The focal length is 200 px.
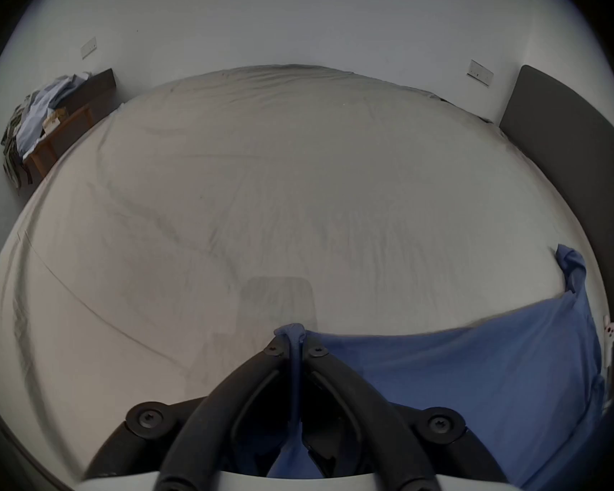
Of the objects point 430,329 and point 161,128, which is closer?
point 430,329

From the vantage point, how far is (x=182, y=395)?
0.085 metres

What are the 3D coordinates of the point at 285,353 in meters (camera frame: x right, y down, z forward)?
(-0.010, 0.050, 0.086)

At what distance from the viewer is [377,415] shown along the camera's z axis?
0.046 metres

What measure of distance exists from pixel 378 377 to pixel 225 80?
0.837 metres

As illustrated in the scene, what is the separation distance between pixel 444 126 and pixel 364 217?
47.9cm

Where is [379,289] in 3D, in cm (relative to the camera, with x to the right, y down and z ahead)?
(5.2, 3.1, 13.7)

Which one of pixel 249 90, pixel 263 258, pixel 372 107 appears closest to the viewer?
pixel 263 258

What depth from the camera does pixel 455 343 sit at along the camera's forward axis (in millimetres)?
117

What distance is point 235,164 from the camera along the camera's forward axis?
20.9 centimetres

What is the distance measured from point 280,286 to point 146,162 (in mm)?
265

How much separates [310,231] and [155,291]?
0.423 feet

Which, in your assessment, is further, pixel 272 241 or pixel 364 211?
pixel 364 211

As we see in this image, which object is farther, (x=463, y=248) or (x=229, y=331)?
(x=463, y=248)

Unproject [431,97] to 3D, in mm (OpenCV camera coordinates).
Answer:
(586, -682, 668)

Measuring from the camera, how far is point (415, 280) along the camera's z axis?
0.142 metres

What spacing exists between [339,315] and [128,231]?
20.3cm

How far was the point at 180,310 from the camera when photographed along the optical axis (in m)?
0.116

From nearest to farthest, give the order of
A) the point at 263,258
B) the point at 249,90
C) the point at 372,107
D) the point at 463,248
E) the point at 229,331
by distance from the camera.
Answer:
the point at 229,331, the point at 263,258, the point at 463,248, the point at 372,107, the point at 249,90

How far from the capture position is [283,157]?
8.66 inches

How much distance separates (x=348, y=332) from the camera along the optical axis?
0.119 metres

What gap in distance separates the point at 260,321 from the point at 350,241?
3.54 inches

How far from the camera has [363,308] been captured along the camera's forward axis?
0.419ft
